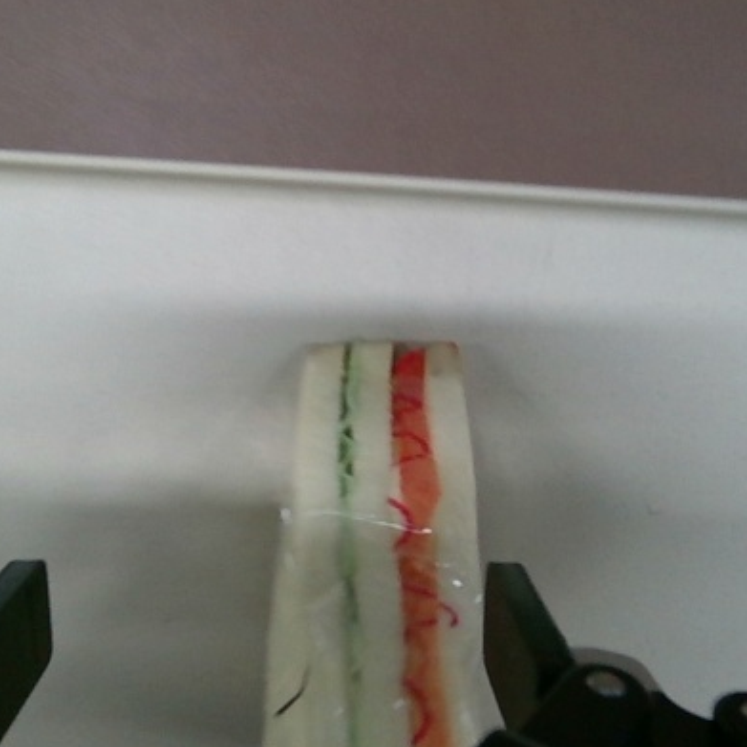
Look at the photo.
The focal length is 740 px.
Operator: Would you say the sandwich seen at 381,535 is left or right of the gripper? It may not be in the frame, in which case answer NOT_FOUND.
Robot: right
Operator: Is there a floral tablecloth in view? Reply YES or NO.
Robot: NO
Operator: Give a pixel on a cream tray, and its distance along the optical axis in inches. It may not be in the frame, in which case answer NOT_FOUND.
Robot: 0,346, 9.2 inches
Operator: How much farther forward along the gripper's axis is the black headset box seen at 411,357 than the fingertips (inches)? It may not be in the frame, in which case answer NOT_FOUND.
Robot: NOT_FOUND
